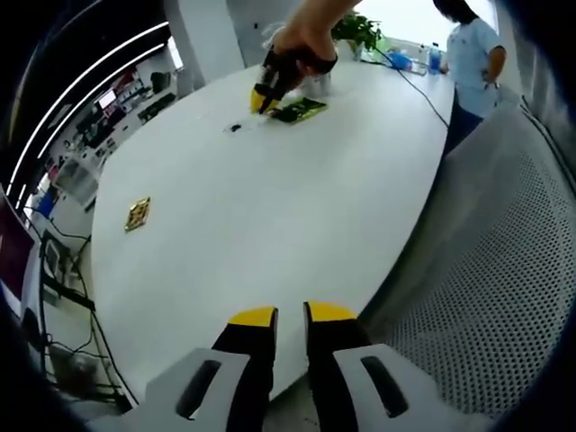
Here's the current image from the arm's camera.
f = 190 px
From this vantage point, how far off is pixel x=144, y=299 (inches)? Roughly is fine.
7 in
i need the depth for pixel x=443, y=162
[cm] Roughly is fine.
23 cm
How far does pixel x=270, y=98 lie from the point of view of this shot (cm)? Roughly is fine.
30 cm
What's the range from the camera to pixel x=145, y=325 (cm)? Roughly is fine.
15 cm
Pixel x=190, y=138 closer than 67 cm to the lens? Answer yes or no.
Yes
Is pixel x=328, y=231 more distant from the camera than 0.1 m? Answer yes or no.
Yes
